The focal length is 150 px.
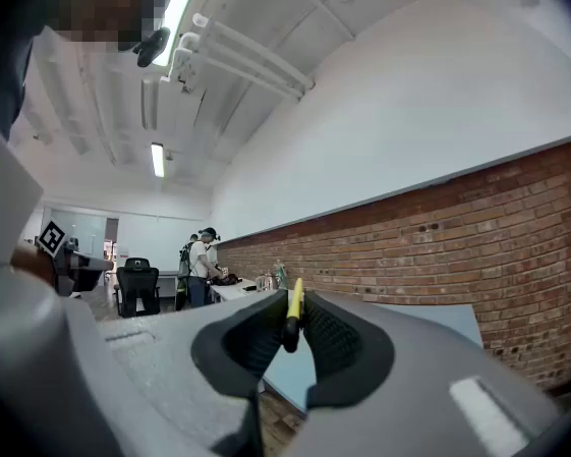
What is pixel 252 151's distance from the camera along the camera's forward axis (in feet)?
6.99

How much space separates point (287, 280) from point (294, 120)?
1671 mm

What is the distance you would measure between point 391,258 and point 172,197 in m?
4.58

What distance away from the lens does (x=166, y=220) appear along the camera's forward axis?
337.3 centimetres

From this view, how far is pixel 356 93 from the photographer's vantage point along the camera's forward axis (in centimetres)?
82.6

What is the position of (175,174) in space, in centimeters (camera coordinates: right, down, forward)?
(-271.6, -128.3, 324.0)

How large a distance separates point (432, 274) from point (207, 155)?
3.54m

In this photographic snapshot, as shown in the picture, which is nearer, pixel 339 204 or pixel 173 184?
pixel 339 204

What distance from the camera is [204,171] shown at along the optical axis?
3.23 metres

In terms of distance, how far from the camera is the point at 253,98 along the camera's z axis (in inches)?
62.48

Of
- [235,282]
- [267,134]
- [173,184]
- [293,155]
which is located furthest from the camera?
[173,184]

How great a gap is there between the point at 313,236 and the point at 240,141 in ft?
7.07

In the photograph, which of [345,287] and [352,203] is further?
[345,287]

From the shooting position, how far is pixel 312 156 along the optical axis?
117.3 cm

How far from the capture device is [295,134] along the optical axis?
53.52 inches

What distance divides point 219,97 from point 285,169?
1.43 m

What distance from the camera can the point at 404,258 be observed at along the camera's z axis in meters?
0.75

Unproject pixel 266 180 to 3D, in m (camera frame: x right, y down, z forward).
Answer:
(-0.229, -0.556, 1.743)

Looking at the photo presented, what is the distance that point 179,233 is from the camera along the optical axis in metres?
3.50

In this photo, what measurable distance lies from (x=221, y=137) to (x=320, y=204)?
2218 mm

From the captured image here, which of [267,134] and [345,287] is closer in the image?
[345,287]

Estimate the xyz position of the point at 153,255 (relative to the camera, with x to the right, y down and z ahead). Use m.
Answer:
(-3.166, 0.693, 3.082)

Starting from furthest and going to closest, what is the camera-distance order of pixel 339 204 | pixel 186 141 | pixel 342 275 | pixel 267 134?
pixel 186 141 → pixel 267 134 → pixel 342 275 → pixel 339 204
